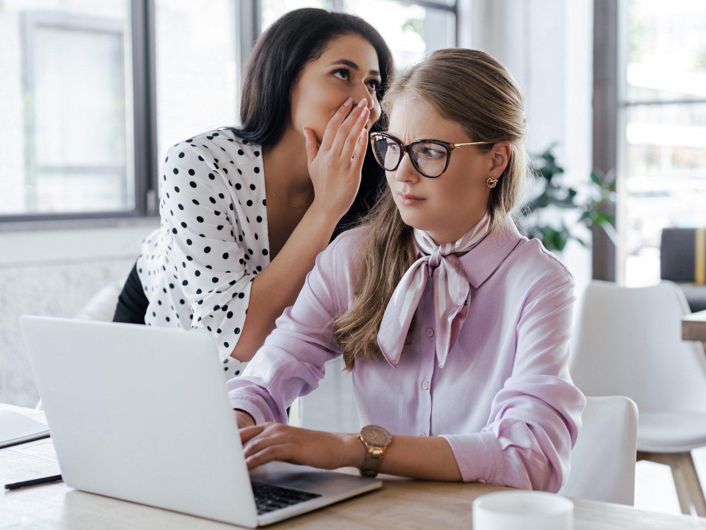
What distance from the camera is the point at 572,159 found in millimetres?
5625

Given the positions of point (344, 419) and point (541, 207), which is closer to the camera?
point (344, 419)

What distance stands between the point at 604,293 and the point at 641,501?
77 centimetres

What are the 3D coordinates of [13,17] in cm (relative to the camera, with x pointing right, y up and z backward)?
(-145, 105, -349)

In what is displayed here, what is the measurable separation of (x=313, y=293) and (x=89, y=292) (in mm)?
2482

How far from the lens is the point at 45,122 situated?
11.8 feet

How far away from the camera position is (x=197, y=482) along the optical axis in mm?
865

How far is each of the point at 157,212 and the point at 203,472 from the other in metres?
3.29

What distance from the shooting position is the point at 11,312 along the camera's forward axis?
3.31 meters

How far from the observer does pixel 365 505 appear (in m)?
0.92

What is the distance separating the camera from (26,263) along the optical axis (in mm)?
3357

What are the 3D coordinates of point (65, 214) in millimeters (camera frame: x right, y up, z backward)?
(-1290, 228, -3671)

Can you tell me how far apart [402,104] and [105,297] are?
3.75 ft

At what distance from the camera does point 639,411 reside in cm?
242

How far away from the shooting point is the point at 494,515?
0.65 meters

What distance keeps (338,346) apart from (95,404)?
0.51 meters

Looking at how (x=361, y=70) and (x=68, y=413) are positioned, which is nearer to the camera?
(x=68, y=413)

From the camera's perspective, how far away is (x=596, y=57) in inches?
229

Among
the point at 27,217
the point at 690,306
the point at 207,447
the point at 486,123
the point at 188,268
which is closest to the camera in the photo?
the point at 207,447

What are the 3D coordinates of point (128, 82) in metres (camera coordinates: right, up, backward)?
(-1.07, 0.87, -3.91)

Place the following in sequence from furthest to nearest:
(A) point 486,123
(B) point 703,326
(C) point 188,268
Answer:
(B) point 703,326, (C) point 188,268, (A) point 486,123

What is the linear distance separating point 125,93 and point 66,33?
1.25 ft

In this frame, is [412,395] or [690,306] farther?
[690,306]
